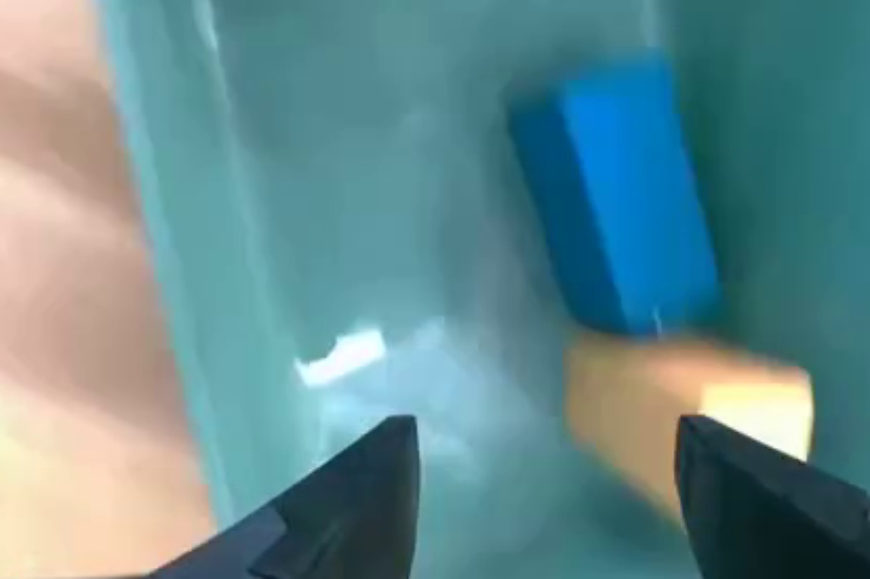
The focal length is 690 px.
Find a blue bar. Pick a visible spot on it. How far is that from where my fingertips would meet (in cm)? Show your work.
Where the fingertips would meet: pixel (558, 443), depth ≈ 10.9 cm
Blue bar: pixel (616, 188), depth ≈ 16.1 cm
Ahead = object depth - fingertip depth = 16.1 - 10.9 = 5.2 cm
Right of the fingertips ≈ 1.8 cm
Down from the fingertips ≈ -5.1 cm
Total distance = sqrt(ahead^2 + right^2 + down^2) = sqrt(5.2^2 + 1.8^2 + (-5.1)^2) = 7.5 cm
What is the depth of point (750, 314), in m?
0.178
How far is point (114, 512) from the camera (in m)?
0.166
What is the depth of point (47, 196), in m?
0.149
